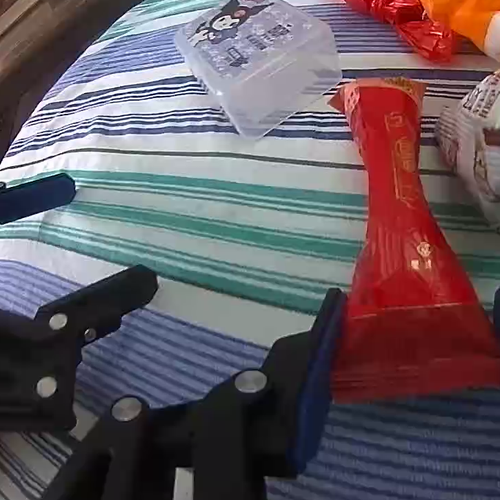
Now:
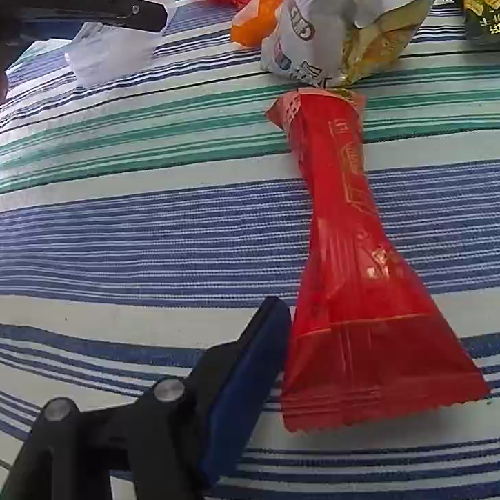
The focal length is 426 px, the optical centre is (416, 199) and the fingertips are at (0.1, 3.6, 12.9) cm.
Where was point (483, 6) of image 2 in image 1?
out of view
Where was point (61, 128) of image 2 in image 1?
[152, 177]
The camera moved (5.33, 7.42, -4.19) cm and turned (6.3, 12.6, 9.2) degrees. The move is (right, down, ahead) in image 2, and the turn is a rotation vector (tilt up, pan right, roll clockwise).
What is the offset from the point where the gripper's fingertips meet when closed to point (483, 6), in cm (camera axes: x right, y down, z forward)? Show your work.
Same point in image 1: out of view, so can't triangulate
Depth by eye ≈ 20.9 cm
Right of the camera ≈ 3.5 cm
Down from the camera ≈ -10.3 cm
From the fingertips = (right, down, depth) - fingertips = (3.5, -10.3, 20.9) - (0.1, 3.6, 12.9) = (3.4, -13.9, 8.0) cm
Would the fingertips close on that exact spot? no
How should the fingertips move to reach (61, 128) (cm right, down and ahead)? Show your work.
Same point in image 1: (152, 177)
Lens distortion: too large to triangulate
Depth by eye ≈ 18.9 cm
Right of the camera ≈ -21.8 cm
Down from the camera ≈ -4.4 cm
From the fingertips = (right, down, depth) - fingertips = (-21.8, -4.4, 18.9) - (0.1, 3.6, 12.9) = (-21.9, -8.0, 6.0) cm
Would the fingertips close on that exact spot? no
